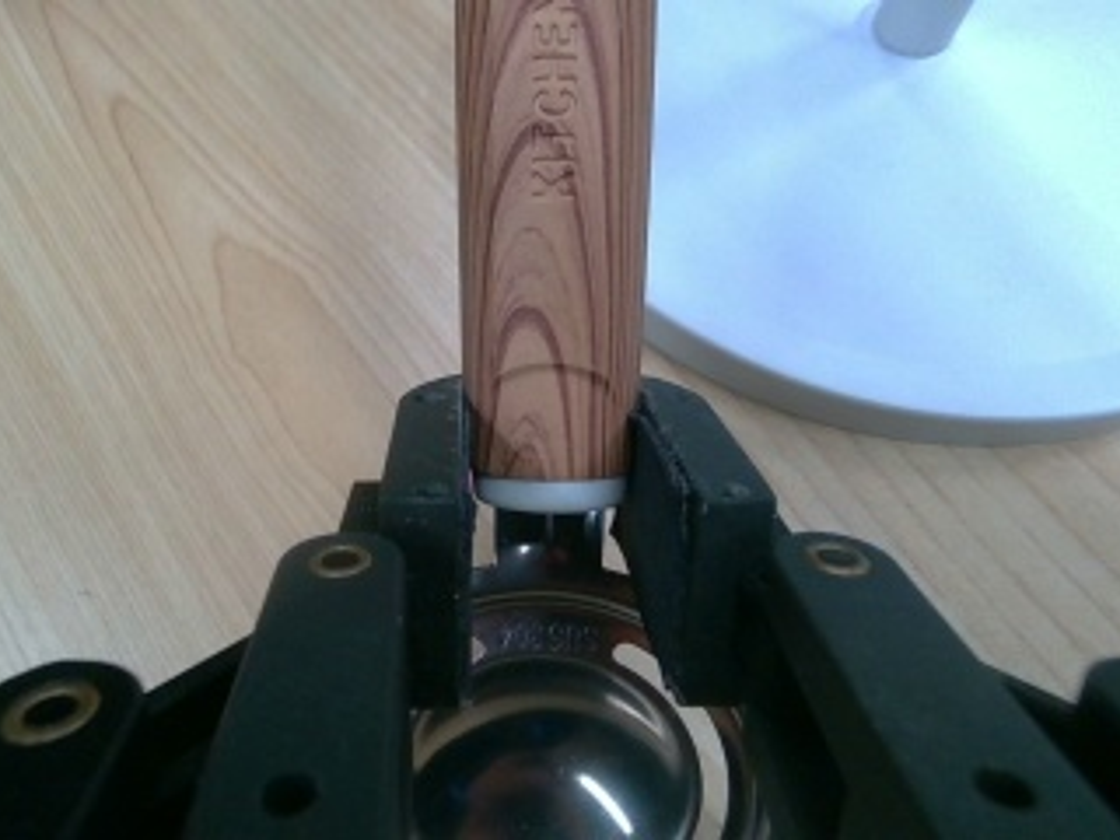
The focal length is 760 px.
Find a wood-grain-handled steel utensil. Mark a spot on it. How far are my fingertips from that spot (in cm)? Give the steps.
Where the fingertips would meet: pixel (562, 464), depth ~ 11.2 cm
Wood-grain-handled steel utensil: pixel (554, 194), depth ~ 9.0 cm
Ahead = object depth - fingertip depth = 9.0 - 11.2 = -2.2 cm
Right of the fingertips ~ -0.3 cm
Down from the fingertips ~ -3.3 cm
Total distance = sqrt(ahead**2 + right**2 + down**2) = sqrt((-2.2)**2 + (-0.3)**2 + (-3.3)**2) = 4.0 cm
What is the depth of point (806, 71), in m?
0.18
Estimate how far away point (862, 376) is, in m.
0.15
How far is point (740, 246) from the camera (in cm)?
16.3
